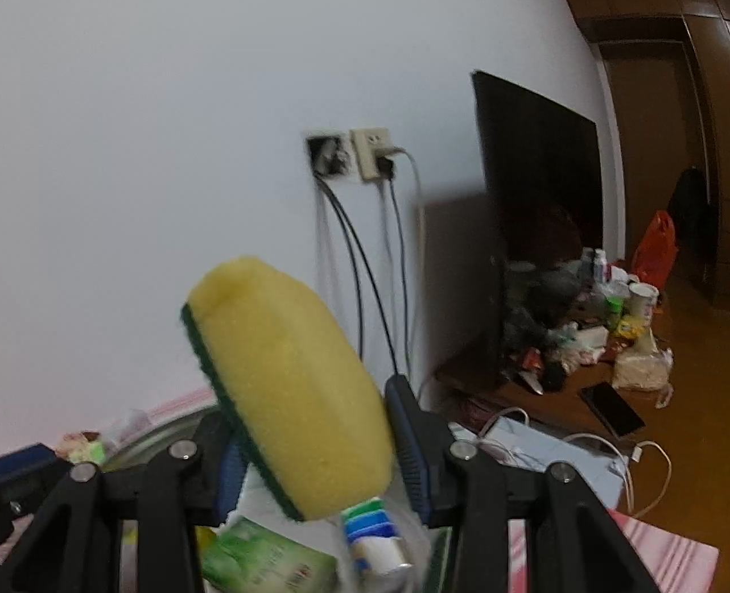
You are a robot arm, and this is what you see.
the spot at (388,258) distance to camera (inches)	23.7
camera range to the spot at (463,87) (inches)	27.2
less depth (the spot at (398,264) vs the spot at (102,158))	spot at (102,158)
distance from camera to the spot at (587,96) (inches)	62.3
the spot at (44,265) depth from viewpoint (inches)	10.4
